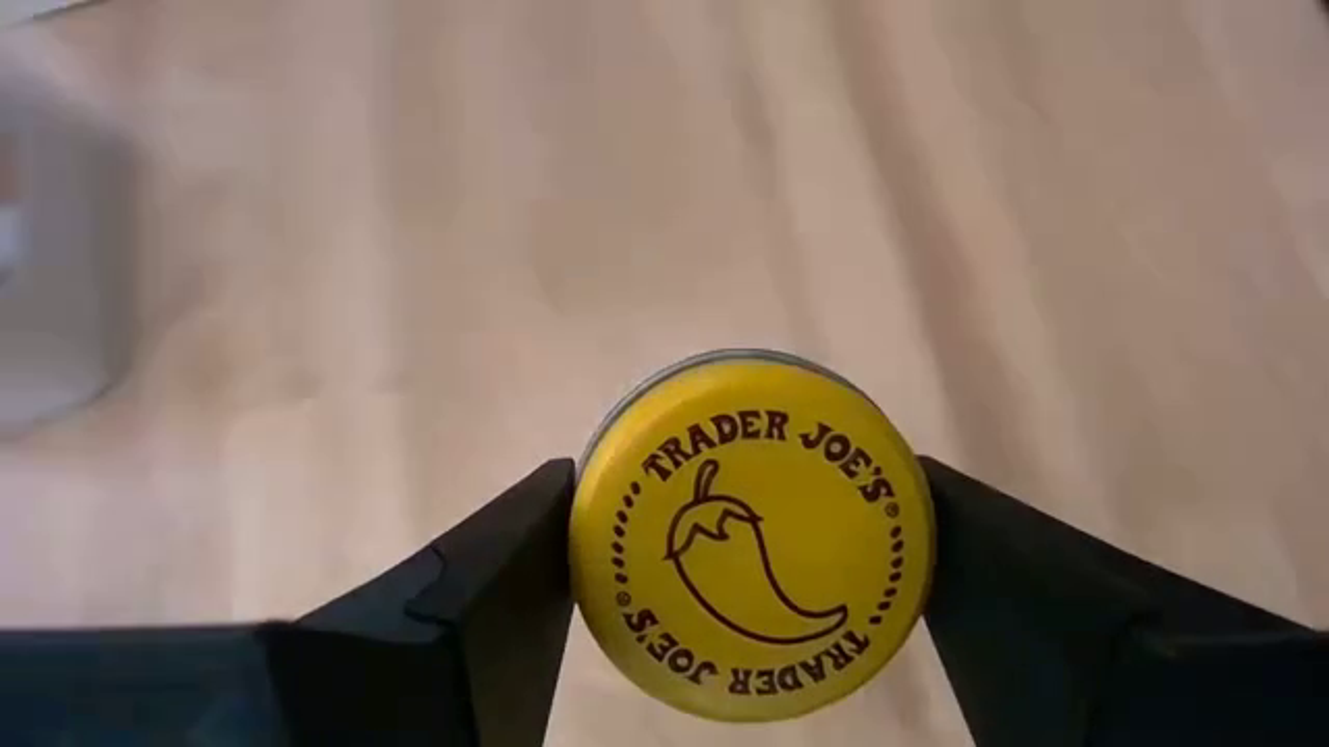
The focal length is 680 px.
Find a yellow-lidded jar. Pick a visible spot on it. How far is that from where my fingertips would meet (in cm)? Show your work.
Where the fingertips would meet: pixel (732, 498), depth ≈ 11.0 cm
Yellow-lidded jar: pixel (752, 528), depth ≈ 8.3 cm
Ahead = object depth - fingertip depth = 8.3 - 11.0 = -2.7 cm
Right of the fingertips ≈ 0.0 cm
Down from the fingertips ≈ -0.1 cm
Straight-line distance = √(ahead² + right² + down²) = √((-2.7)² + 0.0² + (-0.1)²) = 2.7 cm
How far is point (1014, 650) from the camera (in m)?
0.072
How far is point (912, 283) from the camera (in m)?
0.273
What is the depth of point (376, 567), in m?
0.298
